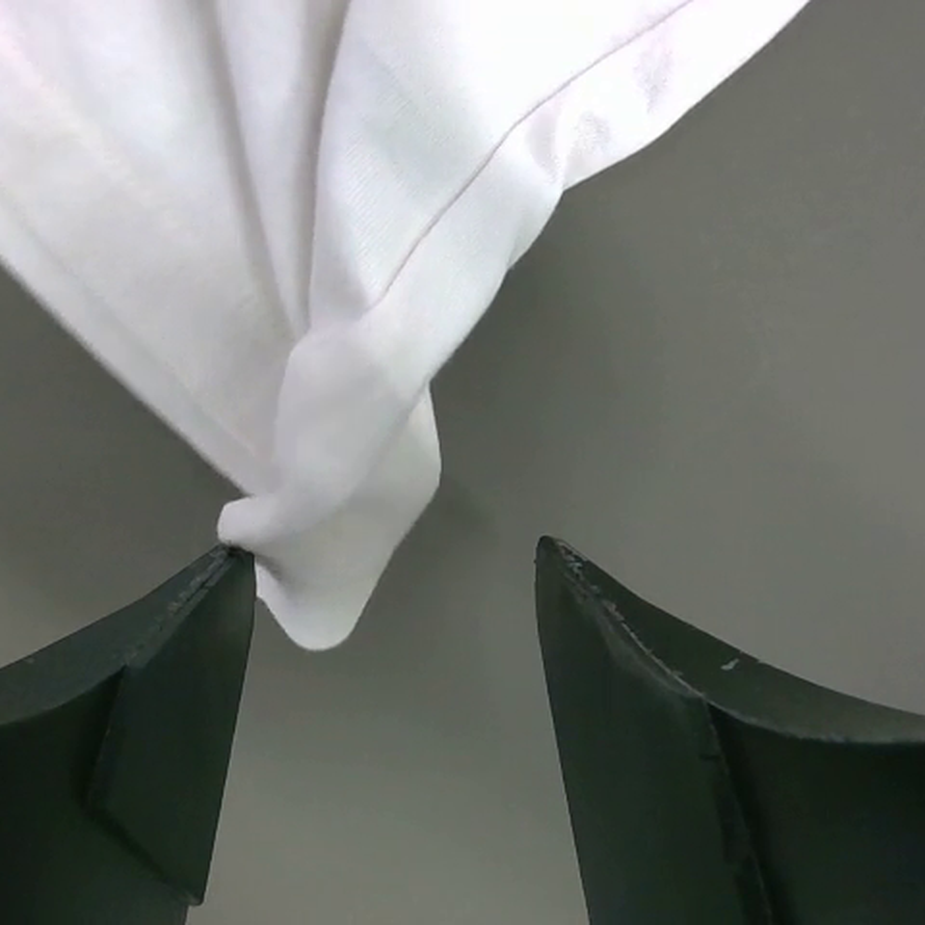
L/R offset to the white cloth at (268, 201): left 2.5 cm
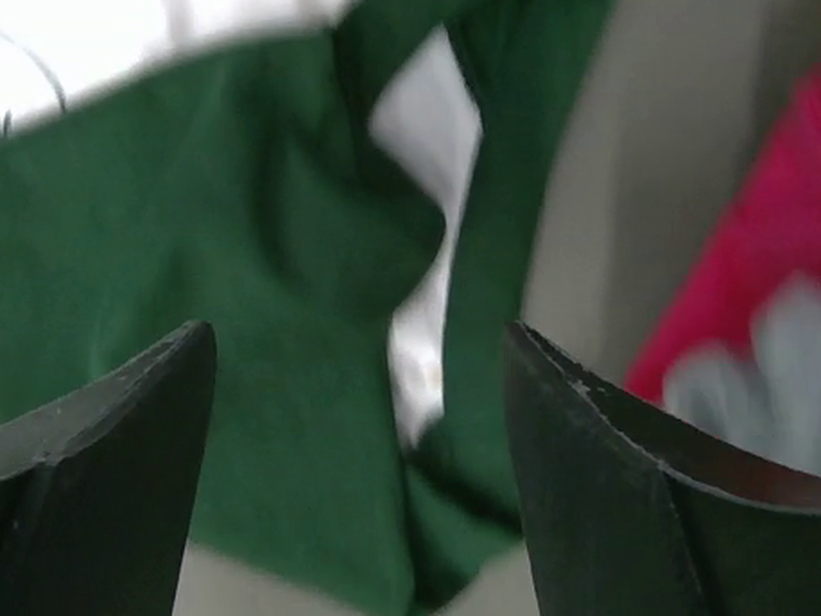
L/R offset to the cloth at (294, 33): left 2.1 cm
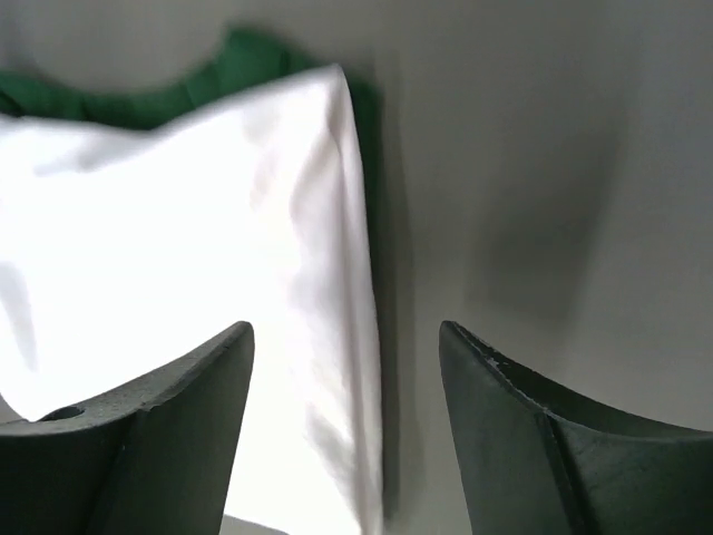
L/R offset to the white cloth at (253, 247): left 3.8 cm
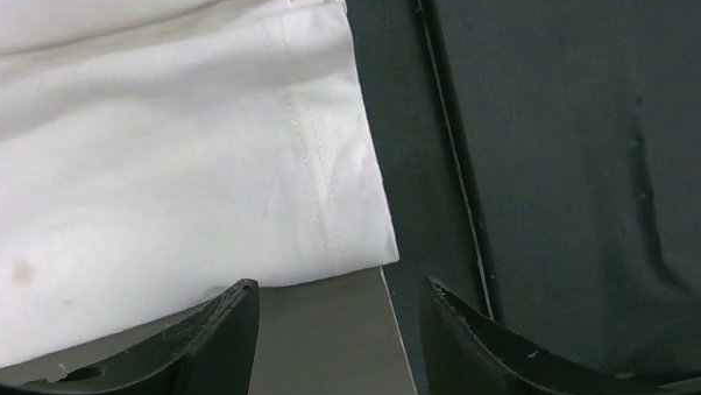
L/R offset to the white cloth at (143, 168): left 7.3 cm
